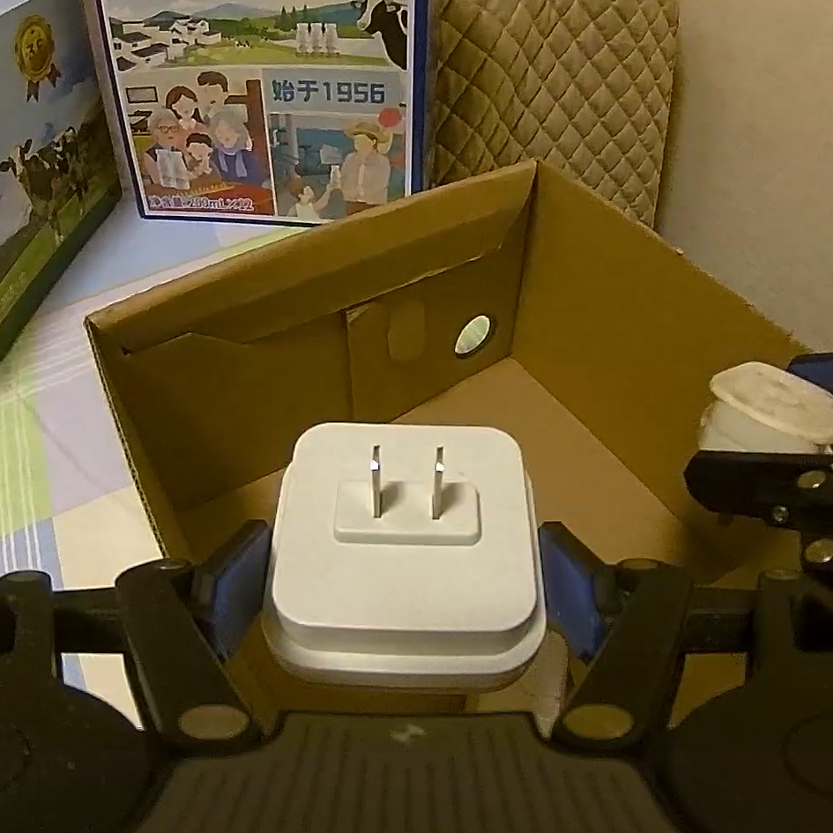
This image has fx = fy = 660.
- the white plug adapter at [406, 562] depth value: 12.7 cm.
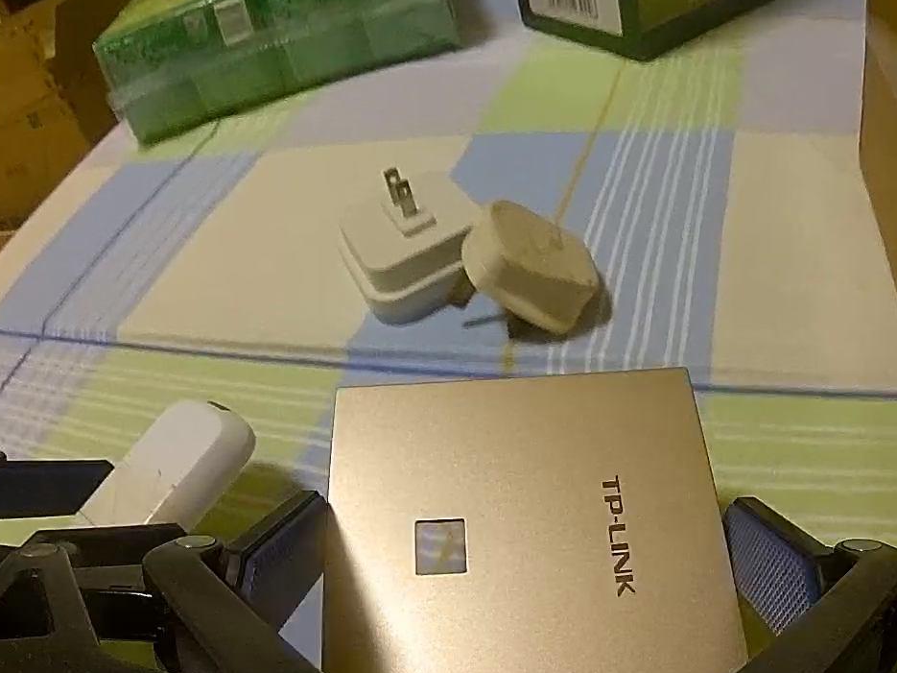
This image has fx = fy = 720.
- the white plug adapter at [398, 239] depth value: 29.6 cm.
